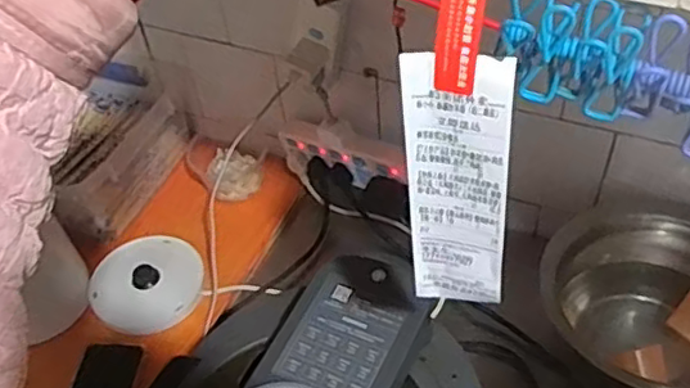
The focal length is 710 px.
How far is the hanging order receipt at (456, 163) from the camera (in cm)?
39.4
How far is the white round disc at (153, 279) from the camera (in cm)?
94.1
